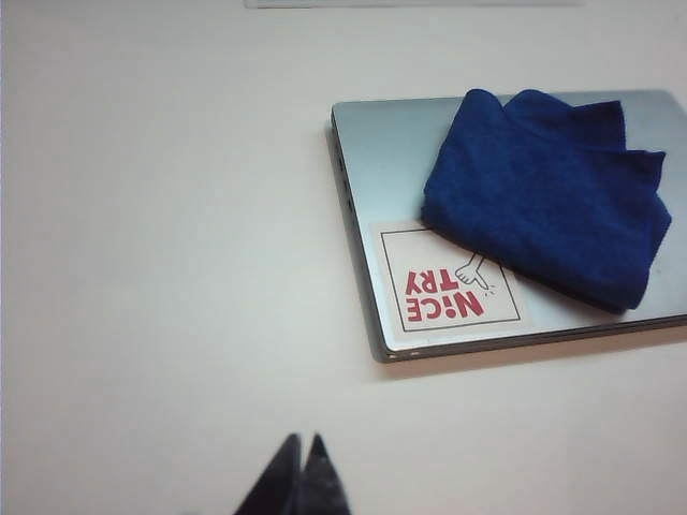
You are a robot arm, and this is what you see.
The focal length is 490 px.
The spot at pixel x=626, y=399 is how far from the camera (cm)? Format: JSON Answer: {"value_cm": 30.7}
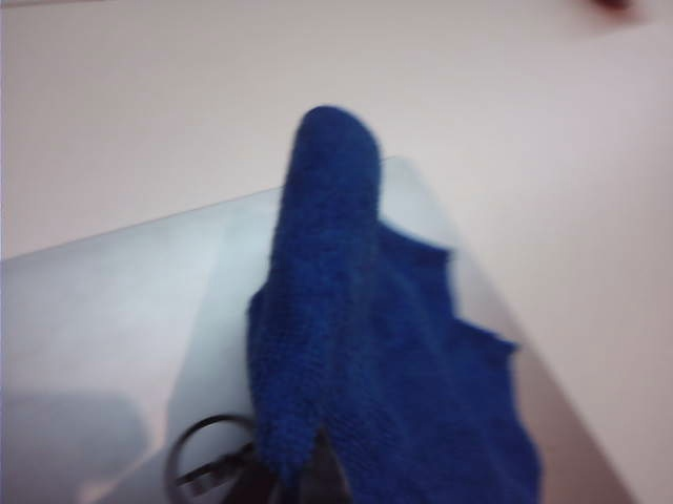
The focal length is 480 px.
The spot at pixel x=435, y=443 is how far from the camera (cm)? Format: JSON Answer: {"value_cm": 19.5}
